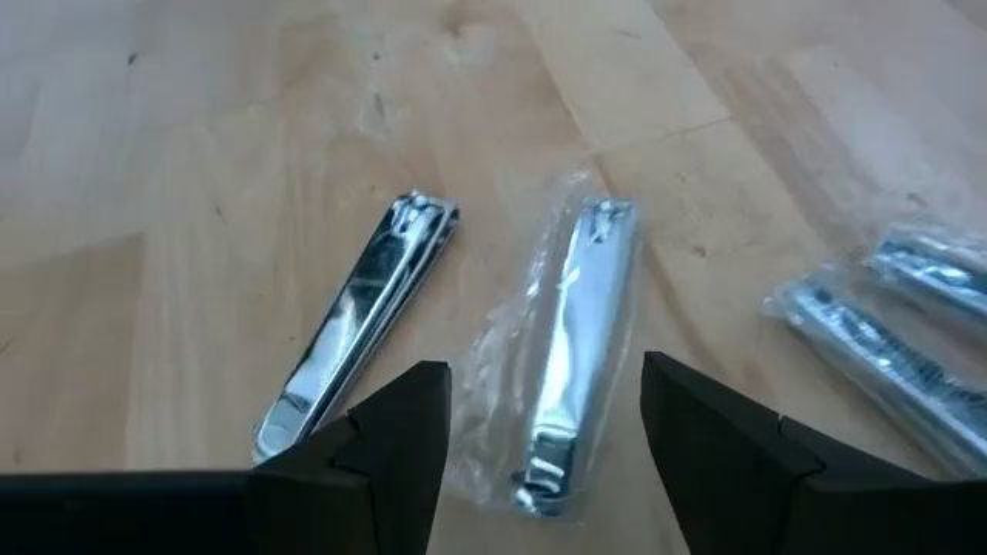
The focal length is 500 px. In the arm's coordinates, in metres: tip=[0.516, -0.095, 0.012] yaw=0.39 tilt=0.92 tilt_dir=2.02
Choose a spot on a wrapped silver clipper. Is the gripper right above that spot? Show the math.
Wrapped silver clipper: at (571, 355)
Spot straight below the gripper: (543, 378)
Offset right in the image: about 0.006 m
Offset up in the image: about 0.005 m
Image right, in the arm's axes = (cos(yaw), sin(yaw)) = (cos(0.39), sin(0.39)) = (0.925, 0.380)
Image up, in the arm's axes = (-sin(yaw), cos(yaw)) = (-0.380, 0.925)
Move = offset right * image right + offset up * image up = 0.006 * (0.925, 0.380) + 0.005 * (-0.380, 0.925) = (0.004, 0.007) m
New position = tip + move = (0.516, -0.095) + (0.004, 0.007) = (0.520, -0.088) m
Distance to move = sqrt(0.004^2 + 0.007^2) = 0.008 m
Lined up (within 0.02 m)? 0.008 < 0.02, so yes
